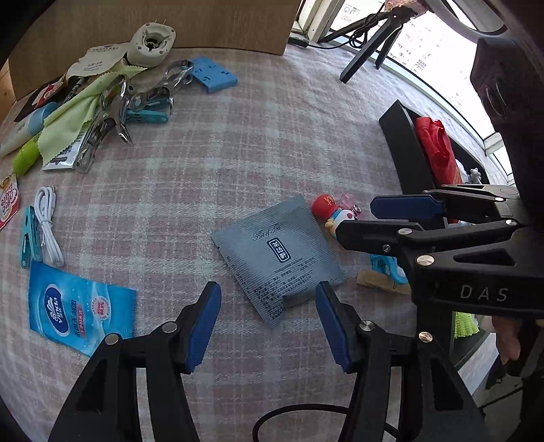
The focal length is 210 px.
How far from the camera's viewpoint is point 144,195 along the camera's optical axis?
13.4 centimetres

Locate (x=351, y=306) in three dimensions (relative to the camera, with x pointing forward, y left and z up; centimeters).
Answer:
(8.9, -3.9, -3.6)

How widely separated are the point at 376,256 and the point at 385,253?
7.2 centimetres

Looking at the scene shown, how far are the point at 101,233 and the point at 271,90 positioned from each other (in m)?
0.214

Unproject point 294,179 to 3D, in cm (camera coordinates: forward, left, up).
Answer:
(16.7, -2.1, 4.2)

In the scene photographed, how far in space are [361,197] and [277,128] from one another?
0.102 metres

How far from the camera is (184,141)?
0.499 feet

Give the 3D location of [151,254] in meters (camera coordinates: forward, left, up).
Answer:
(0.125, 0.079, -0.016)

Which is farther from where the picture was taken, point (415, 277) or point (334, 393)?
point (334, 393)

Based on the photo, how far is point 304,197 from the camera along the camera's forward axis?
164 mm

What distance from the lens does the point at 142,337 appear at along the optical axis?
0.068m

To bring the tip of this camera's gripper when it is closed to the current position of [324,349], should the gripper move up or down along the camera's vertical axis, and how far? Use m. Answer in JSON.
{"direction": "down", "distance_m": 0.055}

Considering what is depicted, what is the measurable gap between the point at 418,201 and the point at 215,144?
0.164 meters

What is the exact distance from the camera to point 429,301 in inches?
2.23

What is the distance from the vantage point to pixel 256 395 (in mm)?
116

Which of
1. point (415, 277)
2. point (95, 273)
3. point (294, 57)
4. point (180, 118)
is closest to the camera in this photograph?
point (415, 277)

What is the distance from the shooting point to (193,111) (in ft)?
0.532

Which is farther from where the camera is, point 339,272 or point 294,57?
point 294,57

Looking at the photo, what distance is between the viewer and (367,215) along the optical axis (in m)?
0.176

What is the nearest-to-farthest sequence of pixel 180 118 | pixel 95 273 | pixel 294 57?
pixel 95 273, pixel 180 118, pixel 294 57

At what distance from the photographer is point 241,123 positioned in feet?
0.557

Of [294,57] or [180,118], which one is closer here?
[180,118]

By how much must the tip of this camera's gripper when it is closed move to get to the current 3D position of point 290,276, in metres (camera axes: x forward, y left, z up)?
(0.003, -0.015, 0.005)

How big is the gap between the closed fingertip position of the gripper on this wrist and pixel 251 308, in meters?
0.021

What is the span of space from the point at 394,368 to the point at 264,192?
0.209 m

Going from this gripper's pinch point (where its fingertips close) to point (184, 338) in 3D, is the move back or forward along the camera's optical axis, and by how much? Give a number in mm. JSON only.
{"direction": "back", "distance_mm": 61}

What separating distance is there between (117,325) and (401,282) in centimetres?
20.5
